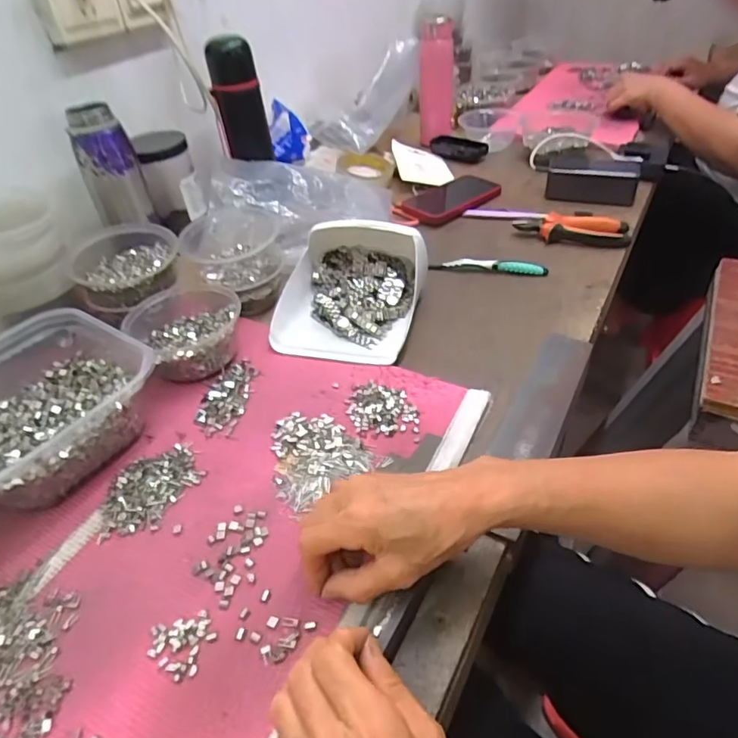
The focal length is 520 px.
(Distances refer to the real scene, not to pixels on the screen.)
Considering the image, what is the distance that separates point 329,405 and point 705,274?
885mm

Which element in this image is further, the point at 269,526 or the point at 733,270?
the point at 733,270

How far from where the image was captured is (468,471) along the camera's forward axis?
1.150ft

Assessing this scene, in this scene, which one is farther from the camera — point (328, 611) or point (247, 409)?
point (247, 409)

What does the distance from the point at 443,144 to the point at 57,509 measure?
83.8cm

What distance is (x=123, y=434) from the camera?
18.47 inches

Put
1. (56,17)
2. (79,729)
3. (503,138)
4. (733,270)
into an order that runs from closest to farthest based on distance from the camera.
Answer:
(79,729), (56,17), (733,270), (503,138)

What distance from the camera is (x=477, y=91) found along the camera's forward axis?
1127 millimetres

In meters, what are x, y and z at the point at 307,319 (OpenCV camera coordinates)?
(-0.070, -0.058, 0.607)

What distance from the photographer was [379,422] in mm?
476

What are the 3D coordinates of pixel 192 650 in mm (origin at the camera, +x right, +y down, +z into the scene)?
(-113, 181, 355)

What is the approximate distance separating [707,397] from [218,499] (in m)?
0.484

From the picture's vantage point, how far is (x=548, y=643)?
0.520m

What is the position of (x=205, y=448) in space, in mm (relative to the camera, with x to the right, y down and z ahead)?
(-145, 70, 478)

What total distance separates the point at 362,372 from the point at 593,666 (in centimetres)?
35.0

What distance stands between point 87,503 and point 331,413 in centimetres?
21.3

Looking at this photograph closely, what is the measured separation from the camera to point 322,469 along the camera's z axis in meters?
0.446

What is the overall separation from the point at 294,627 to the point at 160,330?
1.145 feet

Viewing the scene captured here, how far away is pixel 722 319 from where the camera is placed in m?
0.608

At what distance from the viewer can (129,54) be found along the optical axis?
670 mm

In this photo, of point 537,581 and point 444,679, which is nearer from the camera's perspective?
point 444,679

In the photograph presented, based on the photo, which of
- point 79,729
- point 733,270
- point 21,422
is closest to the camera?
point 79,729

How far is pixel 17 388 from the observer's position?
52.2 cm
